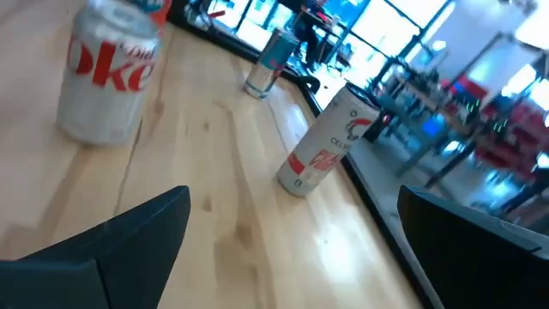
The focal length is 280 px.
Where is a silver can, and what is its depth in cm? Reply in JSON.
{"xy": [283, 42], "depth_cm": 52.0}
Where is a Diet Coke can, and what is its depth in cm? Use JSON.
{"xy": [115, 41], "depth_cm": 21.2}
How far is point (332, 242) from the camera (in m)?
0.356
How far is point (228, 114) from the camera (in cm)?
46.4
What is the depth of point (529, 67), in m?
3.243
